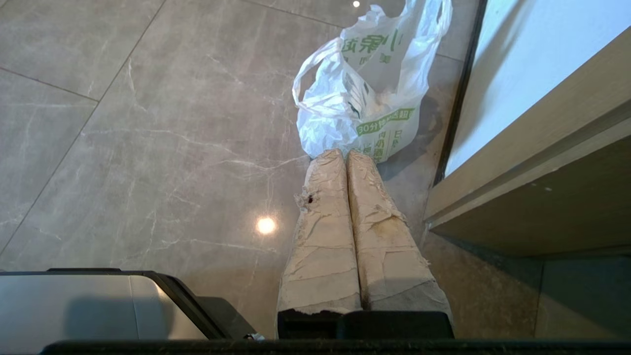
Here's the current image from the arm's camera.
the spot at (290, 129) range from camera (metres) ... 0.763
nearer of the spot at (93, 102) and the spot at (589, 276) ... spot at (589, 276)
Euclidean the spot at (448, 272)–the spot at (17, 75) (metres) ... 1.159
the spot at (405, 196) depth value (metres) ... 0.714
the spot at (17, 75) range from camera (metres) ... 0.813
